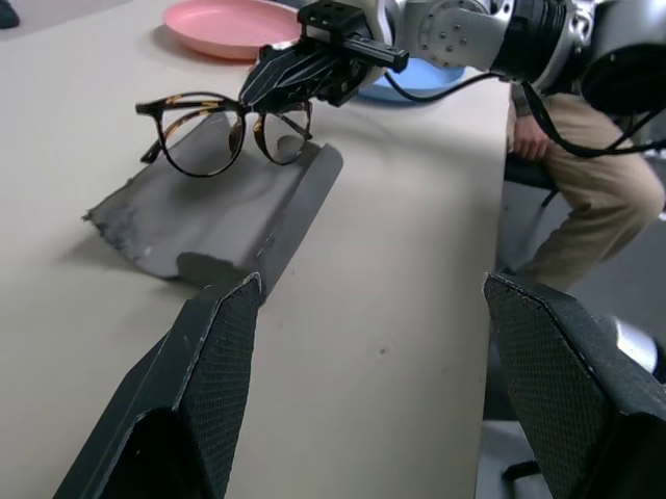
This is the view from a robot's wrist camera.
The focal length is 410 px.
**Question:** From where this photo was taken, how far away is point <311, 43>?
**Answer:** 10.6 inches

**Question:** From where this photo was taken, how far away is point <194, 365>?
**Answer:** 2.5 inches

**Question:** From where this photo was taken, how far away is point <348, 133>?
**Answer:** 15.9 inches

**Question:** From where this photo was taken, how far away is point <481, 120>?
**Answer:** 18.0 inches

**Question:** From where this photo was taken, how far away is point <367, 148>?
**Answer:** 15.3 inches

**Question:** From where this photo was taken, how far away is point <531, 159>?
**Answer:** 35.9 inches

